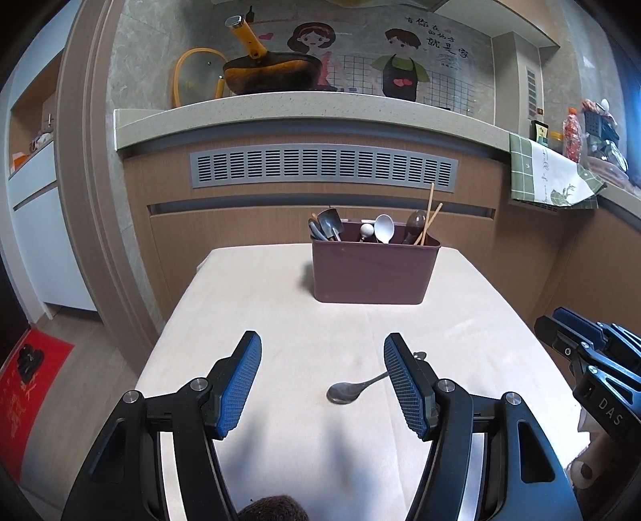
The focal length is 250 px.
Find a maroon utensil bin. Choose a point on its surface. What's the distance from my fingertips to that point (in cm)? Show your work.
Where the fingertips would meet: at (321, 335), depth ≈ 13.1 cm
Maroon utensil bin: at (352, 272), depth ≈ 34.8 cm
Forward = object depth - fingertip depth = 34.8 - 13.1 = 21.7 cm
Right of the fingertips ≈ 4.4 cm
Down from the fingertips ≈ -3.3 cm
Distance = √(forward² + right² + down²) = √(21.7² + 4.4² + (-3.3)²) = 22.4 cm
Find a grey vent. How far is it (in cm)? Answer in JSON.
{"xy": [310, 161], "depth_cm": 46.1}
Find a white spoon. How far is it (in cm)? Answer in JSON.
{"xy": [383, 225], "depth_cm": 37.7}
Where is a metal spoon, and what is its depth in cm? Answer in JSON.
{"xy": [341, 393], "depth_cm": 24.1}
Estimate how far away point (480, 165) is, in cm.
46.3
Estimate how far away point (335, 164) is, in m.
0.466
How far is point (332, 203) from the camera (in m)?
0.518
